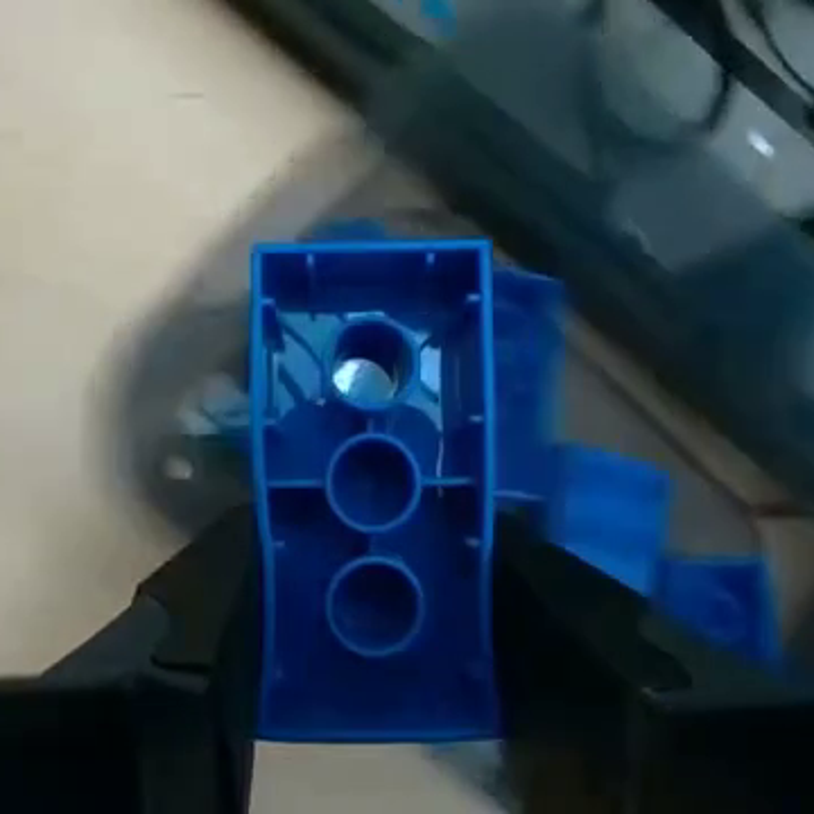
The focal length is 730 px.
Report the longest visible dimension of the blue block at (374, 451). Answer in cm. 6.7
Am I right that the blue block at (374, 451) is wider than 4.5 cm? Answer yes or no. No.
